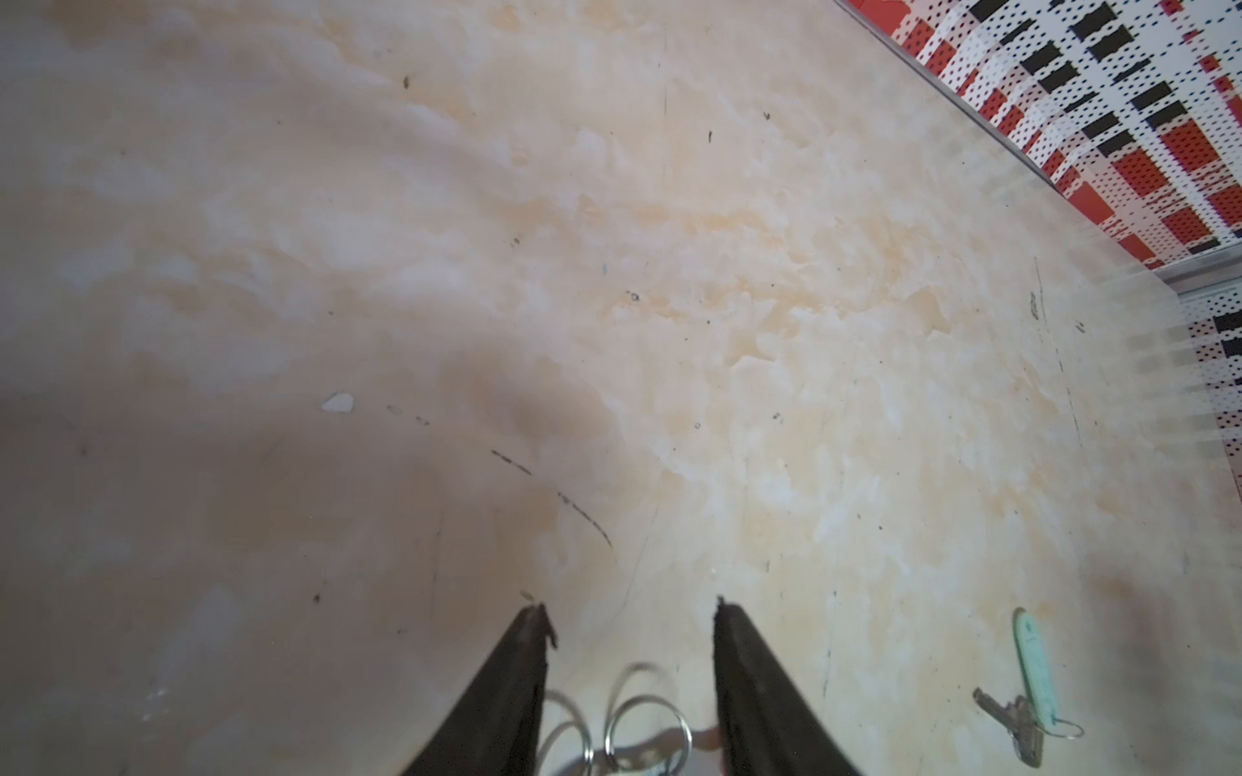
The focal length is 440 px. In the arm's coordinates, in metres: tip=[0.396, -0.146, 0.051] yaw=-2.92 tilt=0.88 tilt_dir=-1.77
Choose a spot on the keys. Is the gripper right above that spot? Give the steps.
Keys: pixel (1021, 701)
Where the gripper would land: (562, 610)
Gap right in the picture: about 0.236 m
Gap up in the picture: about -0.053 m
Picture right, in the arm's axes = (cos(yaw), sin(yaw)) = (cos(-2.92), sin(-2.92)) = (-0.976, -0.220)
Picture up, in the arm's axes = (-sin(yaw), cos(yaw)) = (0.220, -0.976)
Move = gap right * picture right + gap up * picture up = 0.236 * (-0.976, -0.220) + (-0.053) * (0.220, -0.976) = (-0.242, 0.000) m
Goal = tip + move = (0.396, -0.146) + (-0.242, 0.000) = (0.154, -0.146) m
Distance to move = sqrt((-0.242)^2 + 0.000^2) = 0.242 m
Lined up (within 0.02 m)? 0.242 >= 0.02, so no
